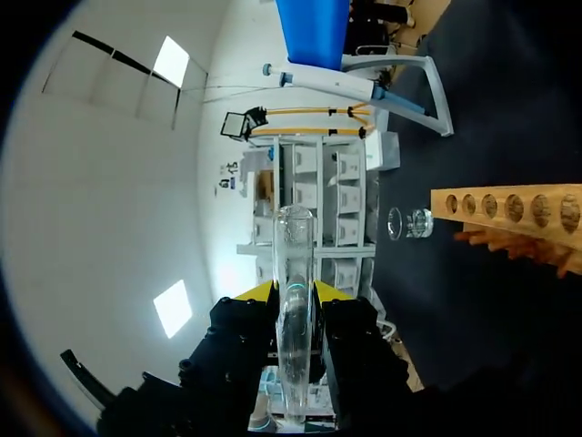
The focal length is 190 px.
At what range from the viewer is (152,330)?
53.58 inches

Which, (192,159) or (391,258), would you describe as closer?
(391,258)

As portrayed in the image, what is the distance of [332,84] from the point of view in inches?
7.66

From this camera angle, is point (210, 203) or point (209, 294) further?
point (209, 294)

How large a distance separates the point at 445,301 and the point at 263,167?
7.676 feet

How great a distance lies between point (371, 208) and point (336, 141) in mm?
861

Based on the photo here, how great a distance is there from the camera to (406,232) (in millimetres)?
311

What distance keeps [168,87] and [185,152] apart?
0.929 m

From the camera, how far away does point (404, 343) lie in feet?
1.127

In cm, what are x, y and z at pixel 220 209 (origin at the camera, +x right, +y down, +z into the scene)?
(-102.0, -4.0, 250.0)

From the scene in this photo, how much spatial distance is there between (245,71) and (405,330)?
3.197 metres

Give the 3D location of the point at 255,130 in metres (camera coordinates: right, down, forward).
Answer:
(-0.373, -0.787, 1.701)

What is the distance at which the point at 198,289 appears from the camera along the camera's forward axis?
244.7 centimetres

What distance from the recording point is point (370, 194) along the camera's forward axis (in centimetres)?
201.3

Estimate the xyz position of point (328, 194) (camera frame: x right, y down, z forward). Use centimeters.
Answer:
(38.2, -20.8, 214.4)

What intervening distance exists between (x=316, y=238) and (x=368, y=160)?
139.2 centimetres

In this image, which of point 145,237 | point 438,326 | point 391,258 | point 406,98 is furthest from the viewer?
point 145,237

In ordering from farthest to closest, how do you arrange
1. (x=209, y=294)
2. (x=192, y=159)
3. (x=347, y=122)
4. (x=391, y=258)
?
(x=209, y=294) > (x=192, y=159) > (x=347, y=122) > (x=391, y=258)

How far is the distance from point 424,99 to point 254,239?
1.866 m

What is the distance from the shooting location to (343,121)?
2.124 meters

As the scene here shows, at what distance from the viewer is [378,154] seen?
1.513ft

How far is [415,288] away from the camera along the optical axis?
0.355 metres

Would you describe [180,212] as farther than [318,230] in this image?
Yes
